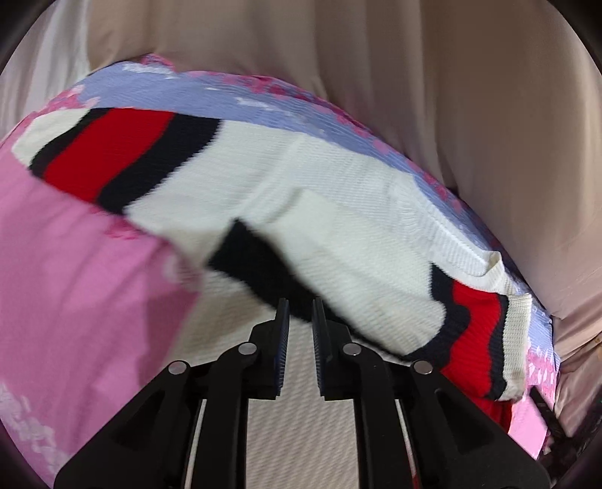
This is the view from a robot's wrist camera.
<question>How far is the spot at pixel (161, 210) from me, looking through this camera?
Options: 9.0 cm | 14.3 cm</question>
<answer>14.3 cm</answer>
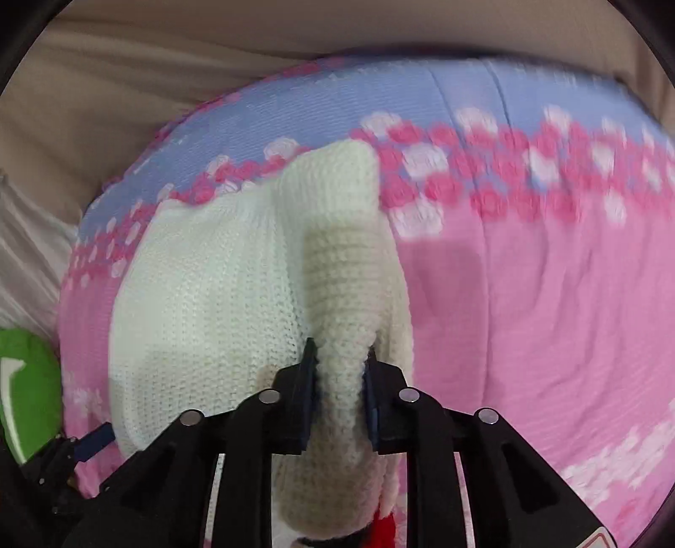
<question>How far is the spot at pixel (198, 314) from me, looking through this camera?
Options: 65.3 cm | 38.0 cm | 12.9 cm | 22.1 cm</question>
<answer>12.9 cm</answer>
